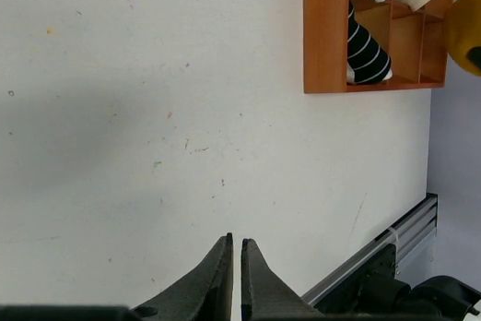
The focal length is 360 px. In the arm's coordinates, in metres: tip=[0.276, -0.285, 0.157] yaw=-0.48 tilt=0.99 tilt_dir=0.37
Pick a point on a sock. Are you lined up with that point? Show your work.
Sock: pixel (369, 61)
Spot straight below the gripper: (96, 196)
Gap right in the picture: about 0.264 m
Gap up in the picture: about 0.117 m
Picture right, in the arm's axes = (cos(yaw), sin(yaw)) = (cos(-0.48), sin(-0.48)) = (0.887, -0.462)
Picture up, in the arm's axes = (-sin(yaw), cos(yaw)) = (0.462, 0.887)
Move = gap right * picture right + gap up * picture up = 0.264 * (0.887, -0.462) + 0.117 * (0.462, 0.887) = (0.288, -0.018) m
New position = tip + move = (0.276, -0.285) + (0.288, -0.018) = (0.564, -0.303) m
Length of the move = sqrt(0.288^2 + (-0.018)^2) = 0.289 m
Lined up (within 0.02 m)? 0.289 >= 0.02, so no
